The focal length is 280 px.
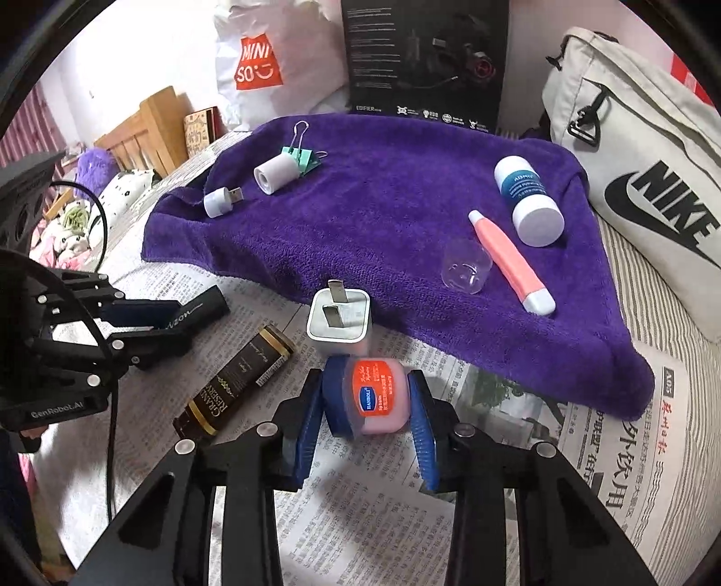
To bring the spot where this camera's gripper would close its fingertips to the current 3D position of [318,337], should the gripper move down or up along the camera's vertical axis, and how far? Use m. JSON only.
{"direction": "up", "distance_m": 0.024}

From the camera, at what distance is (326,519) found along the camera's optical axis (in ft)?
0.304

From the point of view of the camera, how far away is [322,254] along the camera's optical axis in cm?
12.6

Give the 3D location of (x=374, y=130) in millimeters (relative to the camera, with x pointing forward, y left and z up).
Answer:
(247, -8, 183)

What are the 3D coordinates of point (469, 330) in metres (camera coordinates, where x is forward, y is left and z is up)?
(0.114, -0.044, -0.010)

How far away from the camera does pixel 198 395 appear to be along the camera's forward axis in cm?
11.8

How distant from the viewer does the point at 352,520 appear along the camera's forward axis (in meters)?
0.092

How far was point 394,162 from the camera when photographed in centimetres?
23.6

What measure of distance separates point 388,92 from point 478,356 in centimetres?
35.5

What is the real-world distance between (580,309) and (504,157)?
0.551 feet

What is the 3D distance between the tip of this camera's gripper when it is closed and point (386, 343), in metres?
0.023

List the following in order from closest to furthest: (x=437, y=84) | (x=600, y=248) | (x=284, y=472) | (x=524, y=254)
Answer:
(x=284, y=472) < (x=600, y=248) < (x=524, y=254) < (x=437, y=84)

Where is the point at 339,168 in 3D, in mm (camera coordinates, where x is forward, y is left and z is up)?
(237, 26, 130)

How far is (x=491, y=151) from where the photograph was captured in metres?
0.213

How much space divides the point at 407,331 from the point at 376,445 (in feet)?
0.188

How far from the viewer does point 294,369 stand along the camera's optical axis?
136 mm

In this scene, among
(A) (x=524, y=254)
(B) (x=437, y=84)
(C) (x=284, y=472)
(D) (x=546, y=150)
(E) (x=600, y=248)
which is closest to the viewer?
(C) (x=284, y=472)

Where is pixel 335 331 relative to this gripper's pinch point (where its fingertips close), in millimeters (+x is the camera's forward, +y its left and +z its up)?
(-13, 14, 26)

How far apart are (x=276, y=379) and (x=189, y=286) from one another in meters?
0.110

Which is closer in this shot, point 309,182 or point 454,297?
point 454,297

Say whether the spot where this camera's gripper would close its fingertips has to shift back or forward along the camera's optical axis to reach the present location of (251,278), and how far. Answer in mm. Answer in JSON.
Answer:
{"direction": "forward", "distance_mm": 36}

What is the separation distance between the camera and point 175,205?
0.626ft

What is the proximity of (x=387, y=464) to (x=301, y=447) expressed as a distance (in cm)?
5.2

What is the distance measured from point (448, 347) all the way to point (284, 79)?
0.374m

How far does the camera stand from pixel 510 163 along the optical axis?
175 mm

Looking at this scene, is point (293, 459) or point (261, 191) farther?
point (261, 191)
